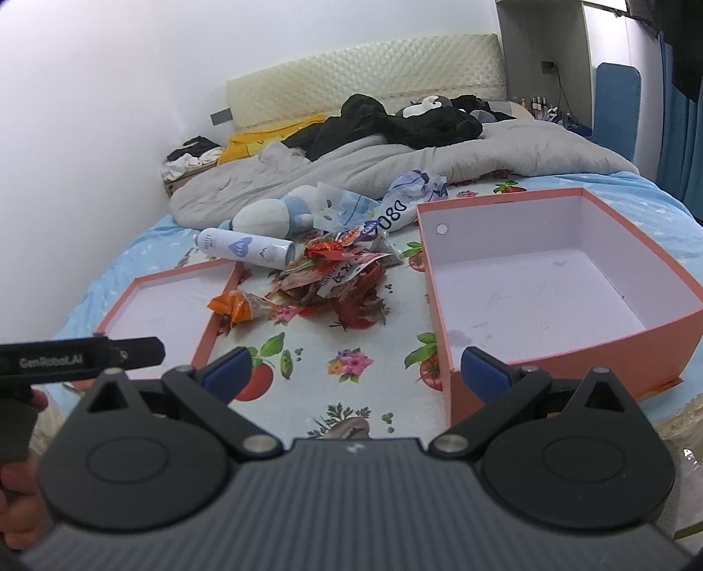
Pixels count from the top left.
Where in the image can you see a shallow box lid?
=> (162, 304)
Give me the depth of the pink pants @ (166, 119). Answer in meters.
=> I can't spot any pink pants.
